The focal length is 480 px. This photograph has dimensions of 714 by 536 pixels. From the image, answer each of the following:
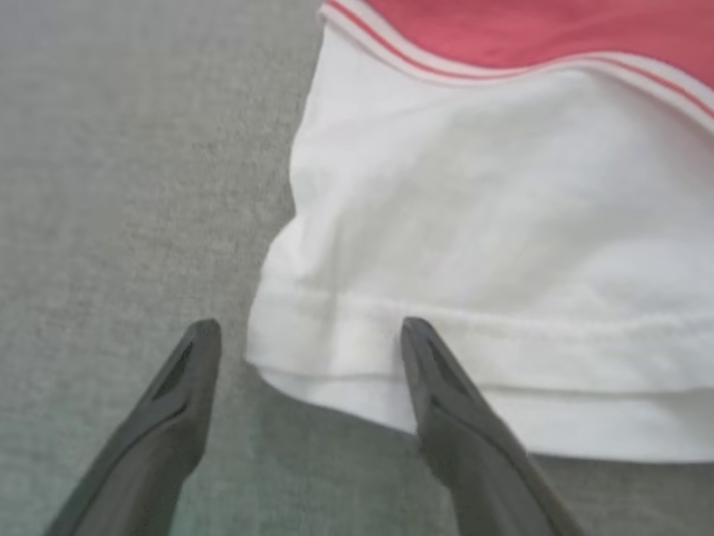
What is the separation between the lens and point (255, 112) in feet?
0.47

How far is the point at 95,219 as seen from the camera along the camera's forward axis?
0.12 m

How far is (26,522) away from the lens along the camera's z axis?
0.08m

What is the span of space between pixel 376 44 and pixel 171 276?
99mm

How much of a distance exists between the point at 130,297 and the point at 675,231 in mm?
133

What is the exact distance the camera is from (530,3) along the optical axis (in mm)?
174

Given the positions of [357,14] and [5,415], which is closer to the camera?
[5,415]

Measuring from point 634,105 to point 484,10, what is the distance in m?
0.07

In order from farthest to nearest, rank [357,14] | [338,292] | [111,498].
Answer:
[357,14], [338,292], [111,498]

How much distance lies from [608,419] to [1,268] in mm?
146

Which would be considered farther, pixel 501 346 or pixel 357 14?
pixel 357 14

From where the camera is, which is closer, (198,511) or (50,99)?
(198,511)

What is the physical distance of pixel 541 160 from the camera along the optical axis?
12.7cm

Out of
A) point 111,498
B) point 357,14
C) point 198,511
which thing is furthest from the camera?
point 357,14

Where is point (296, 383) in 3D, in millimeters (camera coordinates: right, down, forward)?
(-13, 25, 101)

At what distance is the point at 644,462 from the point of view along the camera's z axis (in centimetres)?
10.5

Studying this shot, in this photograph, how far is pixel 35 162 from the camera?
0.13 meters

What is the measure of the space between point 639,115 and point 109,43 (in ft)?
0.54

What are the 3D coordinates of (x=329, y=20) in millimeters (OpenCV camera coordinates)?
(-9, -80, 158)

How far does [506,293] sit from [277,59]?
106 millimetres

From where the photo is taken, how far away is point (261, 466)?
95mm

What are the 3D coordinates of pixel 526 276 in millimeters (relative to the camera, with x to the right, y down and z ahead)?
(40, 2, 118)

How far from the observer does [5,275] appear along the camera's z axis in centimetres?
10.8
